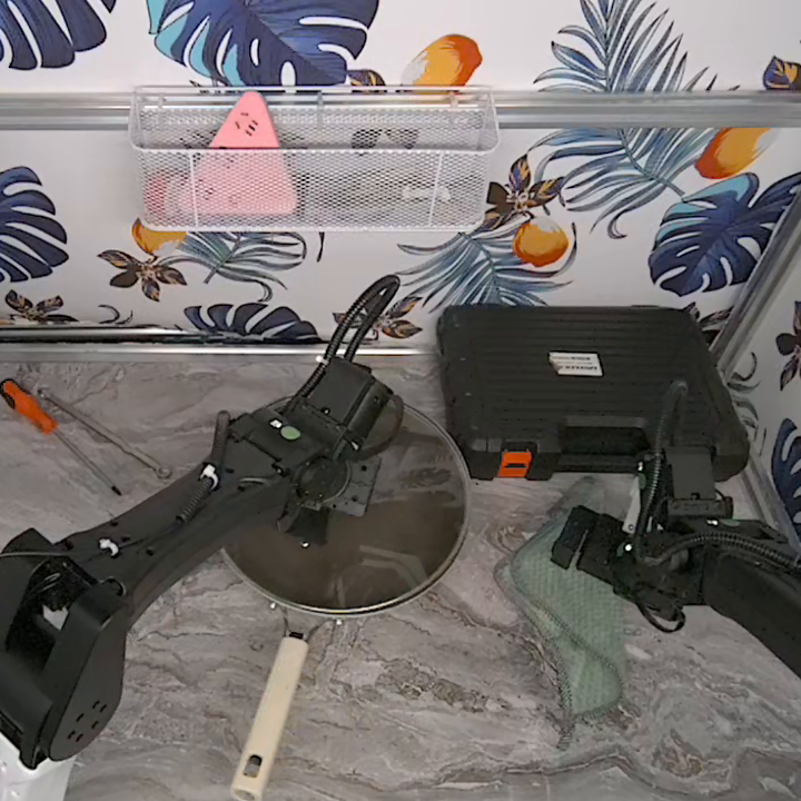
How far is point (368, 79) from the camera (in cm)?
93.5
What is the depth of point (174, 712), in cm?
90.0
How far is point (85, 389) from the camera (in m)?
1.20
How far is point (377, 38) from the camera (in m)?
0.90
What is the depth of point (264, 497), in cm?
61.7
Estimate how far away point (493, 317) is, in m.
1.20
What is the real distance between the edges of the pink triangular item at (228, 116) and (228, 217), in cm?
10.7
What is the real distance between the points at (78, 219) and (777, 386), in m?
0.98
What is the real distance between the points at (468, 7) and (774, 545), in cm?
61.4
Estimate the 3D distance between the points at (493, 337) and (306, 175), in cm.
39.6
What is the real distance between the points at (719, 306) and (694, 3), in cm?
48.2
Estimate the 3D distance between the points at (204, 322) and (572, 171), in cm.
56.0
